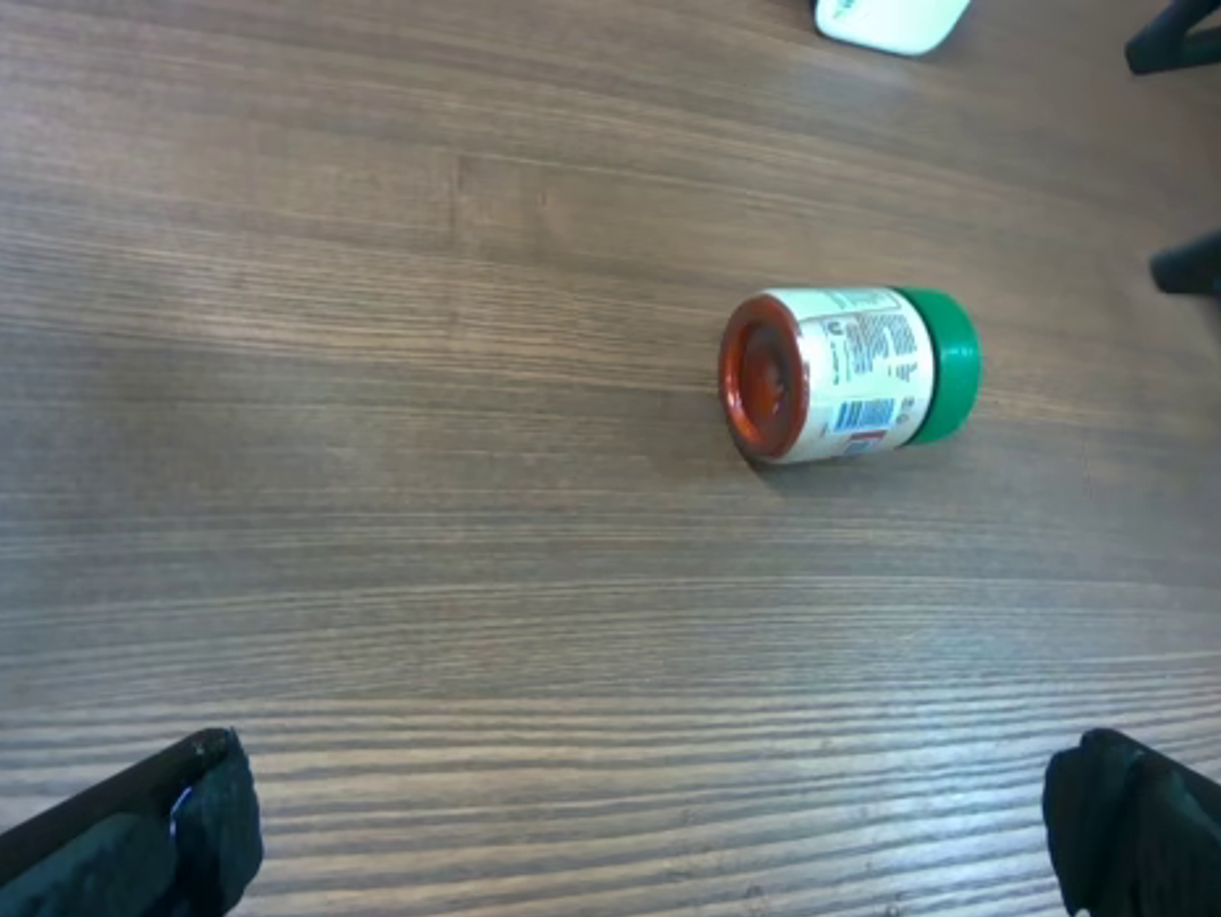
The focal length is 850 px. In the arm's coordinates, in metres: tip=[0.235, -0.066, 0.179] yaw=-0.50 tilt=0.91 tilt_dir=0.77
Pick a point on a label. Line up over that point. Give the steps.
Label: pixel (863, 339)
Where the gripper would land: (439, 805)
Gap right in the image ≈ 0.125 m
Gap up in the image ≈ 0.157 m
Image right, in the arm's axes = (cos(yaw), sin(yaw)) = (cos(-0.50), sin(-0.50)) = (0.878, -0.479)
Image up, in the arm's axes = (-sin(yaw), cos(yaw)) = (0.479, 0.878)
Move = gap right × image right + gap up × image up = 0.125 × (0.878, -0.479) + 0.157 × (0.479, 0.878) = (0.185, 0.078) m
New position = tip + move = (0.235, -0.066) + (0.185, 0.078) = (0.420, 0.012) m
Length of the move = √(0.185² + 0.078²) = 0.201 m
Lined up already (within 0.02 m)? 0.201 ≥ 0.02, so no
